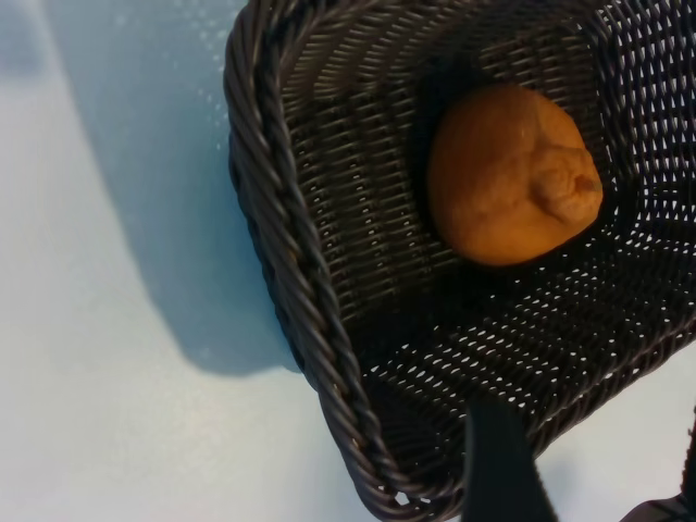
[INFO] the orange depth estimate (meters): 0.253
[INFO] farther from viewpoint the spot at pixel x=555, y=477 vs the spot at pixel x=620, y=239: spot at pixel x=555, y=477
